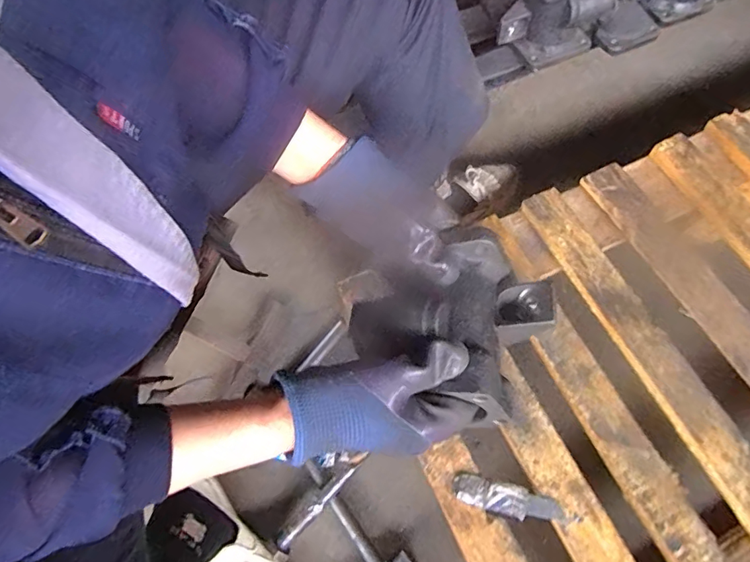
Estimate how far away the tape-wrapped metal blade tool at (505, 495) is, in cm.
48.8
